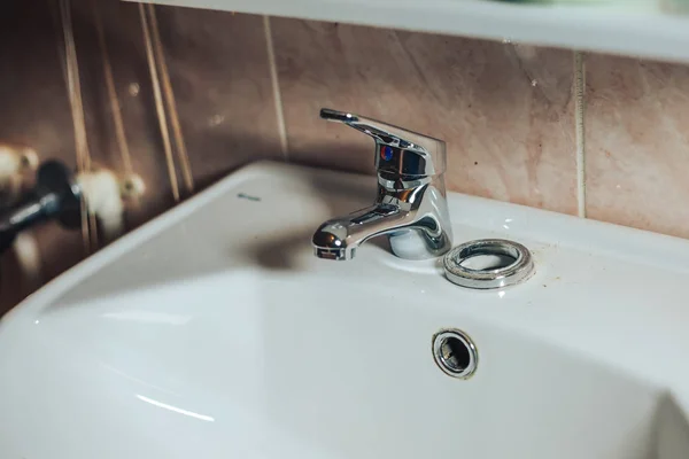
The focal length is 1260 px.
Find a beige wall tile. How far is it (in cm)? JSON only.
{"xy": [435, 103], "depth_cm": 101.2}
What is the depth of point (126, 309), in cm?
97.9
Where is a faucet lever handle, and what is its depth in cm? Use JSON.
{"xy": [396, 146], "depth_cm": 92.0}
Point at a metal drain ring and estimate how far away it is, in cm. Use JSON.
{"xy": [488, 275], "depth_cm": 91.7}
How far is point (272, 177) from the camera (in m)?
1.128
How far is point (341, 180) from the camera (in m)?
1.088
